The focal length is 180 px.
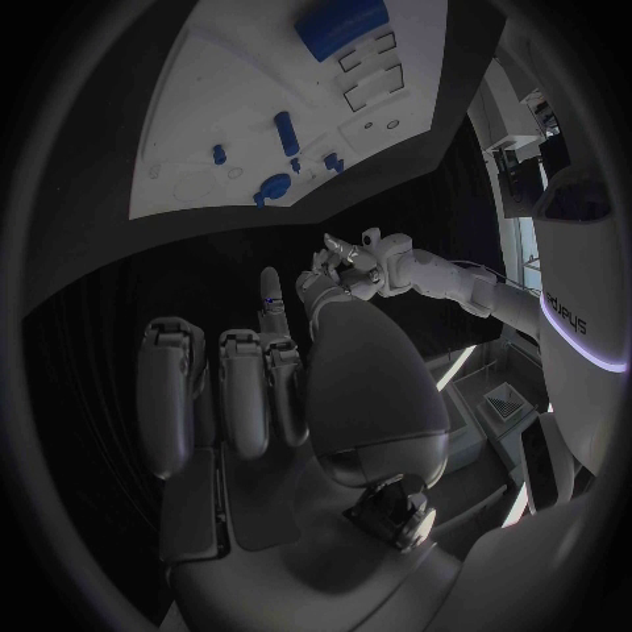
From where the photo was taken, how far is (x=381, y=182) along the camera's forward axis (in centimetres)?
53.4

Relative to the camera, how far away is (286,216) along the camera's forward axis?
0.542 metres

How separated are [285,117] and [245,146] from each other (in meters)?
0.058

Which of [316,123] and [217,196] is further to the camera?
[217,196]

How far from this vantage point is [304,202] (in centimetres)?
48.2

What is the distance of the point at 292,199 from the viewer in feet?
1.389

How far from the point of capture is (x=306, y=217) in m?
0.649

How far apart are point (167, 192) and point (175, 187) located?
1.3 cm

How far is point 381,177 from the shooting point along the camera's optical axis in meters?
0.483

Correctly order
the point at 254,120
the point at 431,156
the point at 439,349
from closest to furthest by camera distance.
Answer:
the point at 254,120 → the point at 431,156 → the point at 439,349

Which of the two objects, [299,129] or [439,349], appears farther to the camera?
[439,349]

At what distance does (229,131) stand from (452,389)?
3.073 meters

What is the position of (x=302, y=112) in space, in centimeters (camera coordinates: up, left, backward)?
(18.1, 1.2, -15.2)

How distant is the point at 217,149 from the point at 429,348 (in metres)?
1.668

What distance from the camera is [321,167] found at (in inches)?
12.38

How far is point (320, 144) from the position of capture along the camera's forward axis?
23.2 cm

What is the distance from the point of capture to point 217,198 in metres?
0.253

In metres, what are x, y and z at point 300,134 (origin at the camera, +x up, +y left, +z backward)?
(0.192, 0.017, -0.195)

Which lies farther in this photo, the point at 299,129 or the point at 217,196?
the point at 217,196

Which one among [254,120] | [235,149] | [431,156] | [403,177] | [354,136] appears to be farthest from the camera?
[403,177]

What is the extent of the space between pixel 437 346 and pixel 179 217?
68.33 inches

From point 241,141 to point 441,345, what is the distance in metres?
1.703

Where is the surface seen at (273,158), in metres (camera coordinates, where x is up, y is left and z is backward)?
(0.182, 0.059, -0.221)
